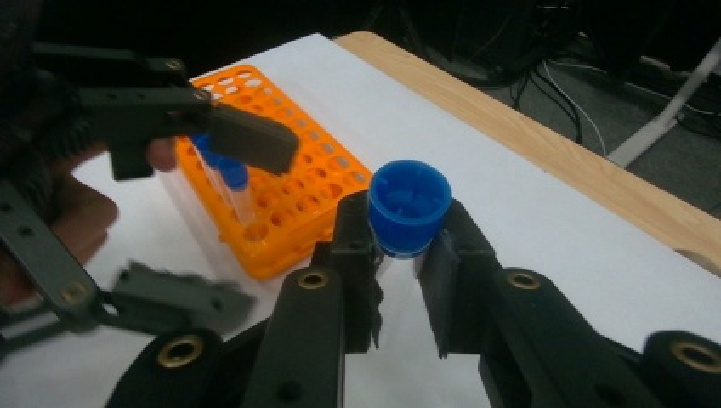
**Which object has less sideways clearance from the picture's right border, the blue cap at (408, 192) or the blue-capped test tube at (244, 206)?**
the blue cap

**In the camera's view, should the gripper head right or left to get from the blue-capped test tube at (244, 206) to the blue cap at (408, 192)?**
right

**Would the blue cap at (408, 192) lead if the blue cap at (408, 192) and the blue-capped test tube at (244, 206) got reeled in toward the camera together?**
yes

